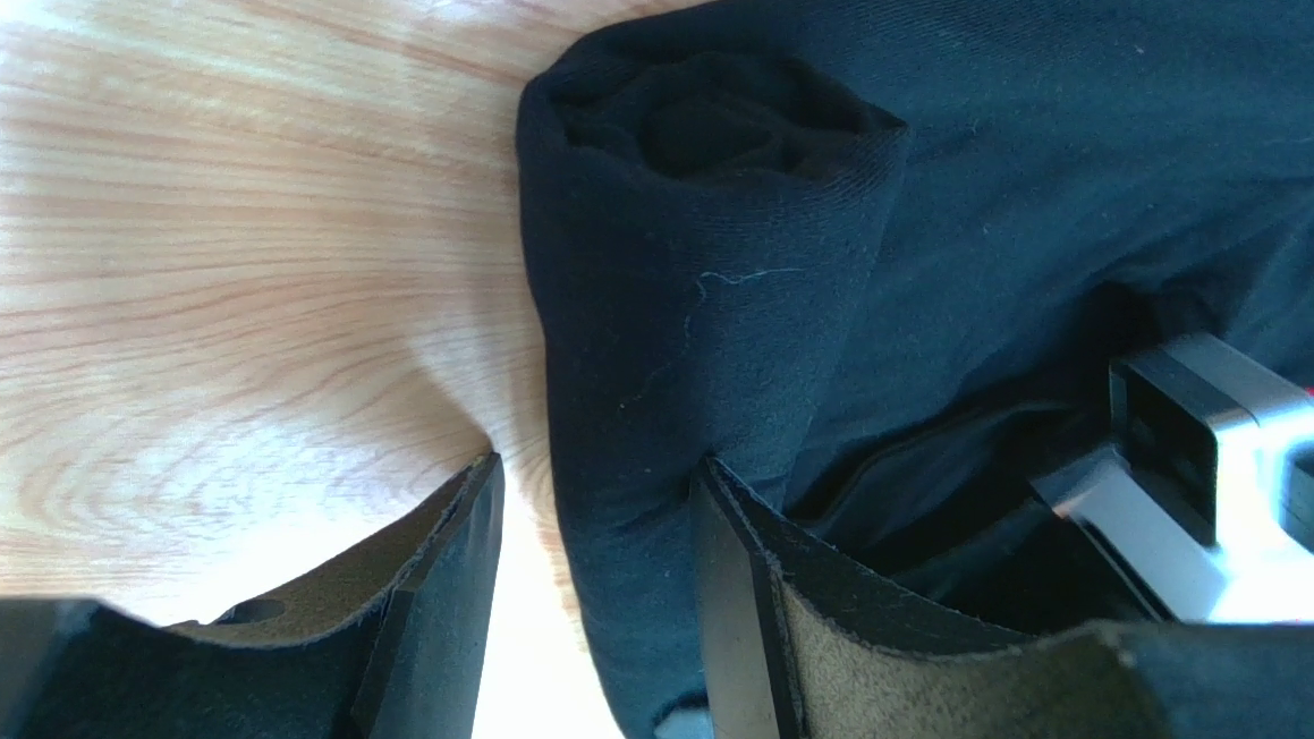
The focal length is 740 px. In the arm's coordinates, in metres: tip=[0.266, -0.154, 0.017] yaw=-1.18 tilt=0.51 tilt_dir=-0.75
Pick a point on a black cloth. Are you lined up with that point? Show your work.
Black cloth: at (1069, 196)
Spot straight below the gripper: (594, 474)
Error right in the picture ≈ 0.121 m
Error up in the picture ≈ 0.038 m
Picture right, in the arm's axes = (cos(yaw), sin(yaw)) = (cos(-1.18), sin(-1.18)) = (0.381, -0.925)
Picture up, in the arm's axes = (-sin(yaw), cos(yaw)) = (0.925, 0.381)
Move = error right × picture right + error up × picture up = 0.121 × (0.381, -0.925) + 0.038 × (0.925, 0.381) = (0.081, -0.097) m
New position = tip + move = (0.266, -0.154) + (0.081, -0.097) = (0.347, -0.251) m
Distance to move = √(0.081² + (-0.097)²) = 0.126 m
Lined up (within 0.02 m)? 0.126 ≥ 0.02, so no
